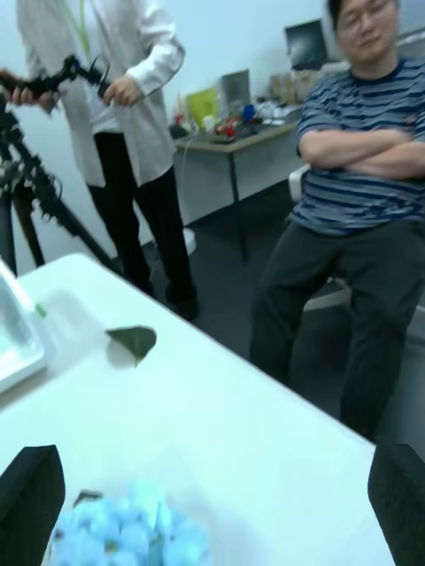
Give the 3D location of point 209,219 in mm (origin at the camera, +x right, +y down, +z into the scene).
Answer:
(11, -536, 2894)

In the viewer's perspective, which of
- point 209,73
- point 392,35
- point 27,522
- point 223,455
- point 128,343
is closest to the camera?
point 27,522

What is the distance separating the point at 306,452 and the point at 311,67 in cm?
284.2

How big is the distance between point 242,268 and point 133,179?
92.0 cm

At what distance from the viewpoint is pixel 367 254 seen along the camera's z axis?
105.6 cm

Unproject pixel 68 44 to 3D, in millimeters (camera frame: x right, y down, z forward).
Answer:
(-479, -824, 1181)

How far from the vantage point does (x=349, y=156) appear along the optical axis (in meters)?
1.070

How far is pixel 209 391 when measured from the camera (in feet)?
1.589

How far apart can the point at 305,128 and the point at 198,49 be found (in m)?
1.529

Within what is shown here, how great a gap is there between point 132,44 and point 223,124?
0.943m

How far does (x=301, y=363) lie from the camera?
4.709 ft

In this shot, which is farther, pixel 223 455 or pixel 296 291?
pixel 296 291

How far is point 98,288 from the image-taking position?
782 mm

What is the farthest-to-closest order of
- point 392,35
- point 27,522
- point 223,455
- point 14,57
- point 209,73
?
point 209,73 > point 14,57 > point 392,35 > point 223,455 > point 27,522

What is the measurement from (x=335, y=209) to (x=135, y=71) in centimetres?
79.7

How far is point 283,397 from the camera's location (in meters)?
0.454

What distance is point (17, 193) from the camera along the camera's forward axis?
102.7 centimetres

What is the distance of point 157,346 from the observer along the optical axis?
584 mm

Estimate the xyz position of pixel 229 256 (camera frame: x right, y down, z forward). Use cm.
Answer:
(14.4, -18.8, 232.1)

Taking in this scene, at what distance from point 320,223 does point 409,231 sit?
0.874 feet

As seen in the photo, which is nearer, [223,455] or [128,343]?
[223,455]

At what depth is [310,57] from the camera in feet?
8.355
